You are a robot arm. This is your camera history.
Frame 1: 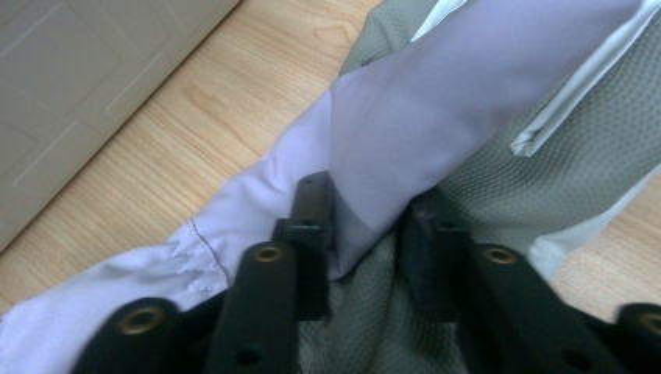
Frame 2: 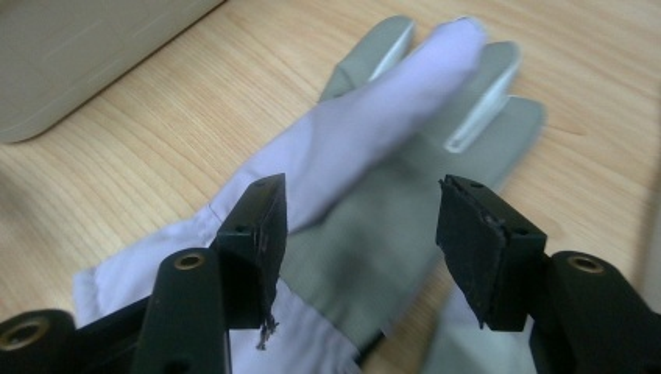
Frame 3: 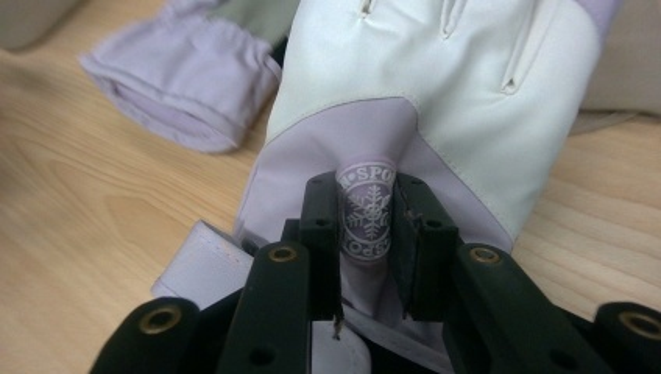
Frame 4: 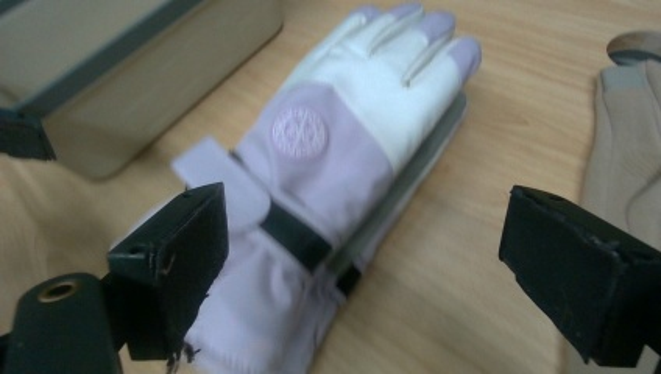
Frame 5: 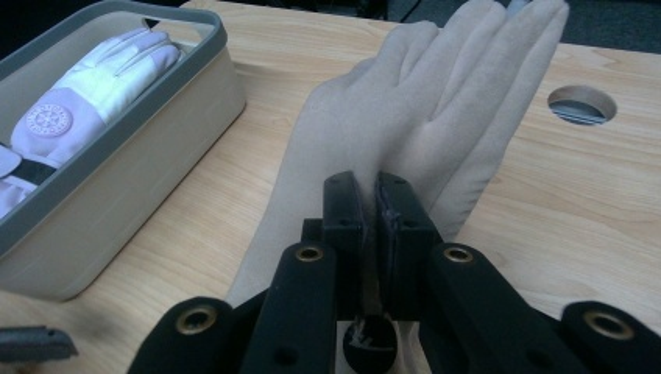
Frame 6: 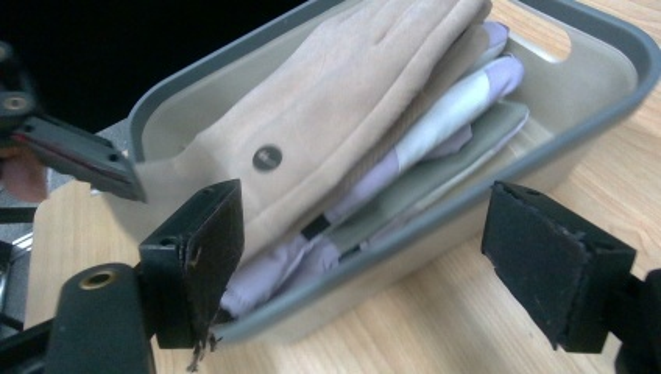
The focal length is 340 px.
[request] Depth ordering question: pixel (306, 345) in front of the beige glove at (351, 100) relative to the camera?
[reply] No.
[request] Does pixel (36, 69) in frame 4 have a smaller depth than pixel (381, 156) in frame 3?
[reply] No.
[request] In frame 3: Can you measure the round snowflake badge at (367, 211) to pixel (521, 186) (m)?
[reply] 0.058 m.
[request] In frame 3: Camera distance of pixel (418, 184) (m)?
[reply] 0.093 m.
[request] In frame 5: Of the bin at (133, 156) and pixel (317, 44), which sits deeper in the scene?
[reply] Pixel (317, 44).
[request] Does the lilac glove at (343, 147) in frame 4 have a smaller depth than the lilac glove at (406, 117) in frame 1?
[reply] No.
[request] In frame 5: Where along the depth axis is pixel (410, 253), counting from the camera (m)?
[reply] 0.076 m.
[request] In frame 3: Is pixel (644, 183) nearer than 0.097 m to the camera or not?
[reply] No.
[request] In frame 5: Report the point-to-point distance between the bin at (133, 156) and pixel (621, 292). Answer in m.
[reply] 0.334 m.
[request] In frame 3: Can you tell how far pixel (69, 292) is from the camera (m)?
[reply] 0.177 m.
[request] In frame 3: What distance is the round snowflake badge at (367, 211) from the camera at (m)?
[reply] 0.093 m.
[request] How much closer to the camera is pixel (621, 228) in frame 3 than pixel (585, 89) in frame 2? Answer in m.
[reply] 0.067 m.
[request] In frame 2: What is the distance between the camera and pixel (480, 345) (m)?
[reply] 0.122 m.
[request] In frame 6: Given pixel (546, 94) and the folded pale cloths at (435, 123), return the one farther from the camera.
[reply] Pixel (546, 94).
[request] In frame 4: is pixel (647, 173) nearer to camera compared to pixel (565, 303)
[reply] No.
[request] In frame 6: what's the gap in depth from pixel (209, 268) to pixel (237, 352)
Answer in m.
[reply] 0.146 m.
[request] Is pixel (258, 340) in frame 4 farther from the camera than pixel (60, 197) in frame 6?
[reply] No.
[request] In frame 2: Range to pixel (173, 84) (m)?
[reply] 0.223 m.
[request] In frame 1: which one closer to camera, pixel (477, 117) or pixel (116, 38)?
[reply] Pixel (477, 117).
